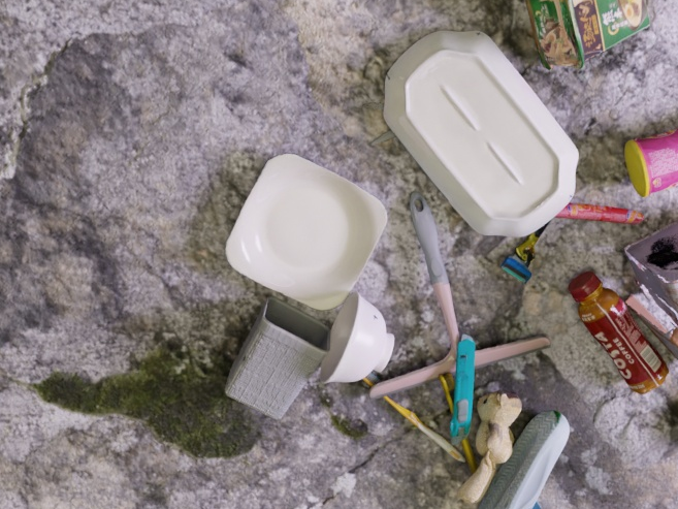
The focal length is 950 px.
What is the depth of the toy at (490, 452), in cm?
123.4
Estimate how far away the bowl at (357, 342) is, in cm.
115.6
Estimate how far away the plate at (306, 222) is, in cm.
114.9
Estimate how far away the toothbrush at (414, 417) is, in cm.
124.7
